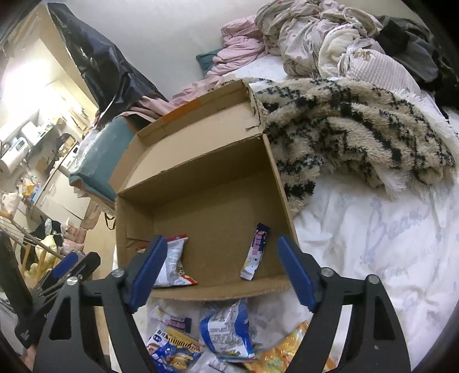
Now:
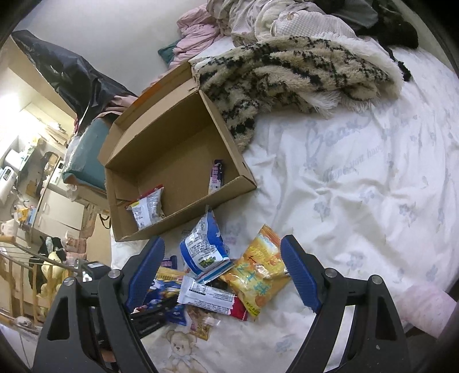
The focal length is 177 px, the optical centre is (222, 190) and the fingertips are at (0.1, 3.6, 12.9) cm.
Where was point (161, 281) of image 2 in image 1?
[171, 346]
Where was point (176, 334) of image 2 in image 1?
out of view
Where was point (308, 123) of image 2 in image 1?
[373, 203]
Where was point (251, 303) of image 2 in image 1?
out of view
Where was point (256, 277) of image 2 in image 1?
out of view
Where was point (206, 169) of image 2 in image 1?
[246, 232]
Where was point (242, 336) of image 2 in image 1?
out of view
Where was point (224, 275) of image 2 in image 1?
[249, 364]
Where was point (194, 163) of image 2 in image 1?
[232, 219]
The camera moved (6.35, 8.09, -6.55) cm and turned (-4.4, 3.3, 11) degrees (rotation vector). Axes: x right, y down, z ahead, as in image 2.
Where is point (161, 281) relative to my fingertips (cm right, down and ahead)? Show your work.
Match in image 1: (171, 346)
Lens distortion: too large to triangulate
Depth ≈ 27.0 cm
Right of the camera ≈ -10.8 cm
Down from the camera ≈ 16.0 cm
From the fingertips = (right, down, depth) - fingertips = (-10.8, 16.0, 27.0) - (0.1, 3.6, 12.9) = (-10.9, 12.4, 14.1) cm
Between the fingers? no
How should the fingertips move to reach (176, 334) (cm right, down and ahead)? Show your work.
Match in image 1: out of view, so can't triangulate
Depth ≈ 23.5 cm
Right of the camera ≈ -8.3 cm
Down from the camera ≈ 26.2 cm
From the fingertips = (right, down, depth) - fingertips = (-8.3, 26.2, 23.5) - (0.1, 3.6, 12.9) = (-8.4, 22.6, 10.6) cm
Between the fingers? no
